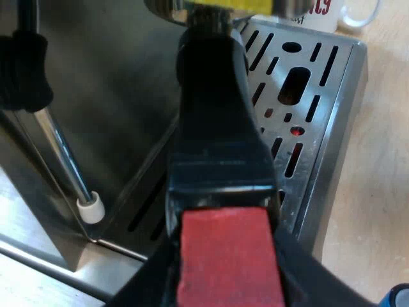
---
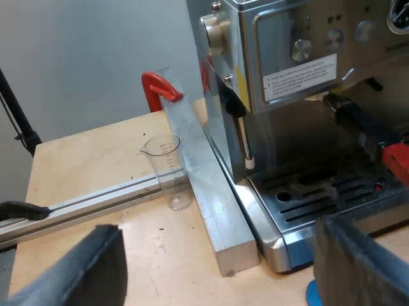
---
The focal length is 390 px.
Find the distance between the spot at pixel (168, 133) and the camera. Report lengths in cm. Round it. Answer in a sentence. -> Measured from the camera, the spot at pixel (168, 133) is 78cm away.
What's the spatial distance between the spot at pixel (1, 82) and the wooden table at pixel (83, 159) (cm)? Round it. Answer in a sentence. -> As the crow flies, the spot at pixel (1, 82) to the wooden table at pixel (83, 159) is 34cm.
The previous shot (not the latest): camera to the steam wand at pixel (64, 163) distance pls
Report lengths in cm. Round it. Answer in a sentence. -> The camera is separated from the steam wand at pixel (64, 163) by 19cm.
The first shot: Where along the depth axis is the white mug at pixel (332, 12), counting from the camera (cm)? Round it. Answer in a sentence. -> Measured from the camera, the white mug at pixel (332, 12) is 47cm away.
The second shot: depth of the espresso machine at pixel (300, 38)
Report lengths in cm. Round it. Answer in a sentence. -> The camera depth at the espresso machine at pixel (300, 38) is 32cm.
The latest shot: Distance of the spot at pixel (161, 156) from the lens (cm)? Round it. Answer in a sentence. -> Measured from the camera, the spot at pixel (161, 156) is 53cm away.
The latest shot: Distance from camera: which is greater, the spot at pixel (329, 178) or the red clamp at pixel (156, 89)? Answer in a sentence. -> Of the pair the spot at pixel (329, 178) and the red clamp at pixel (156, 89), the one farther out is the red clamp at pixel (156, 89).
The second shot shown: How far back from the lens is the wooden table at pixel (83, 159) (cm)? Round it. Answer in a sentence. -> The image puts the wooden table at pixel (83, 159) at a depth of 75cm.
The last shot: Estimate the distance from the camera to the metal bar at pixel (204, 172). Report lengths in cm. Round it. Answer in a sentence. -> In camera coordinates, the metal bar at pixel (204, 172) has a depth of 58cm.
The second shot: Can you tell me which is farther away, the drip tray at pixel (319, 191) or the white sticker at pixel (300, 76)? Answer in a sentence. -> As for the drip tray at pixel (319, 191) and the white sticker at pixel (300, 76), the farther away is the drip tray.
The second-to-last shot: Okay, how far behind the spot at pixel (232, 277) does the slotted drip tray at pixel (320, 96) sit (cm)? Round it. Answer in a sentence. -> The camera's distance to the slotted drip tray at pixel (320, 96) is greater than its distance to the spot at pixel (232, 277) by 25cm.
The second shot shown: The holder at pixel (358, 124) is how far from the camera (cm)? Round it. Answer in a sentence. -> The estimated depth of the holder at pixel (358, 124) from the camera is 36cm.
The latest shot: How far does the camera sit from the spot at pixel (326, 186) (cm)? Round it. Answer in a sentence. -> As far as I can tell, the spot at pixel (326, 186) is 51cm from the camera.
